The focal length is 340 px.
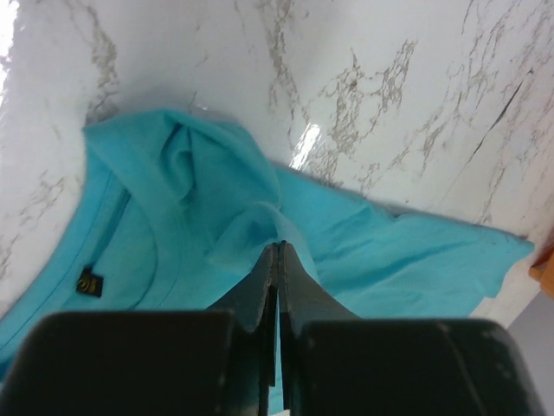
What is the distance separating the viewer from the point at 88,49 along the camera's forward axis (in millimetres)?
161

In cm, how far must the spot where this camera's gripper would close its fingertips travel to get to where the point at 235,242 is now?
8.6

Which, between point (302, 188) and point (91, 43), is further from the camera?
point (302, 188)

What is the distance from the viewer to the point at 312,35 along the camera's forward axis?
206 mm

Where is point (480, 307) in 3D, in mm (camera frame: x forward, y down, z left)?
(582, 169, -345)

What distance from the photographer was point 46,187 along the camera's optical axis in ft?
0.60

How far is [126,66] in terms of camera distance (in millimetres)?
171

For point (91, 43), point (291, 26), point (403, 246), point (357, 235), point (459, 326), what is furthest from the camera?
point (403, 246)

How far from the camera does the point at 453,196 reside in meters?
0.37

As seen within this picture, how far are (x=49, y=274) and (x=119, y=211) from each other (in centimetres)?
5.9

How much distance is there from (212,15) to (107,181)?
107 mm

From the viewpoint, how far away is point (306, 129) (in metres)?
0.24

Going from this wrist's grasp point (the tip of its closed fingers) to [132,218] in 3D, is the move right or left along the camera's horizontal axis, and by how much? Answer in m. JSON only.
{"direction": "left", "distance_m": 0.089}

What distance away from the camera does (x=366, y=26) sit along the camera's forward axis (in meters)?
0.22

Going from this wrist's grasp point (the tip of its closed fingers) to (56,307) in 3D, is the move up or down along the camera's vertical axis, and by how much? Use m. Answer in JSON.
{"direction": "down", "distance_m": 0.044}

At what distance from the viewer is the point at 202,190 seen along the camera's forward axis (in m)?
0.21

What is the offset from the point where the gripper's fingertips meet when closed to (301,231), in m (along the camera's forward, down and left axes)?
(0.131, 0.000, -0.018)

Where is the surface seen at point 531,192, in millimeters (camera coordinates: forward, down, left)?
(446, -22, -332)

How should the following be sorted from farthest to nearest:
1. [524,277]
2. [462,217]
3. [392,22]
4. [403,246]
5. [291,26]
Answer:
1. [524,277]
2. [462,217]
3. [403,246]
4. [392,22]
5. [291,26]

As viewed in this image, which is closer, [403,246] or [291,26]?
[291,26]

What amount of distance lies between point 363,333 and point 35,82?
0.627 ft

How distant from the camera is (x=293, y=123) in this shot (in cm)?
23.2

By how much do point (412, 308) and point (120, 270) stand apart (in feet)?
1.22

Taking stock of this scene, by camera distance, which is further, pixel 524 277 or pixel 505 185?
pixel 524 277

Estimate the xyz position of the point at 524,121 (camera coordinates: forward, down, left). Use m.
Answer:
(0.354, -0.092, -0.256)

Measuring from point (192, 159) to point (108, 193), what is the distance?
2.03 inches

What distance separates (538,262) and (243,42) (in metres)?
0.65
